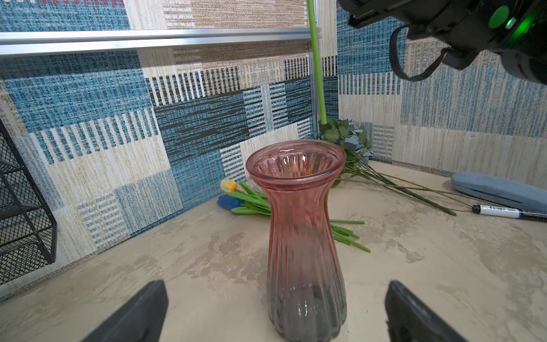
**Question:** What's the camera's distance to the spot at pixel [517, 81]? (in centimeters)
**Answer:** 47.0

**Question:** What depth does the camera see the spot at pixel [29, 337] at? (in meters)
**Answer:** 0.339

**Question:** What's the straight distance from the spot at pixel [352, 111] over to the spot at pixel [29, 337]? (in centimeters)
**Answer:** 88.2

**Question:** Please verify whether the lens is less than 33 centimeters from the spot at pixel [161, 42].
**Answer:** Nope.

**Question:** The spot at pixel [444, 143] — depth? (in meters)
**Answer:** 0.609

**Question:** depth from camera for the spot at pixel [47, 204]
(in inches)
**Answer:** 17.6

